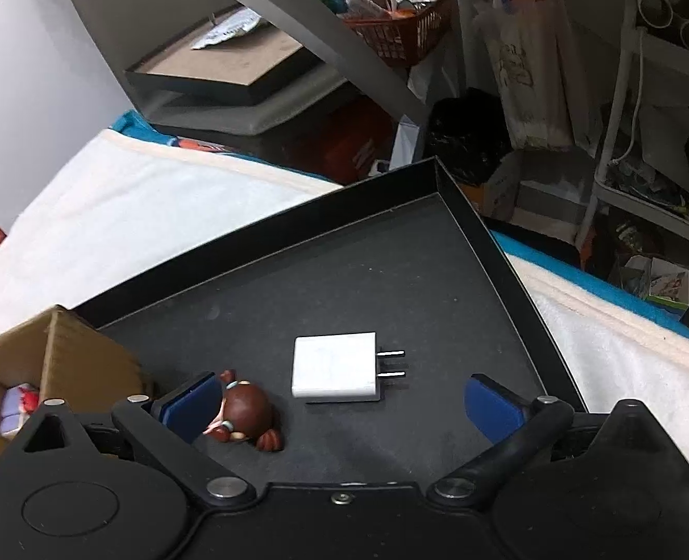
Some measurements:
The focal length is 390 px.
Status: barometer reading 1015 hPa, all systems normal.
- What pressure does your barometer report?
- The barometer reads 1015 hPa.
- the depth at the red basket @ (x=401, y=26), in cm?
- 38.0 centimeters.
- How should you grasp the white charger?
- By its body, avoiding the metal prongs
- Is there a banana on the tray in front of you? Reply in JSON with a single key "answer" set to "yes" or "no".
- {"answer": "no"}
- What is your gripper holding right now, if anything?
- Nothing, it's empty
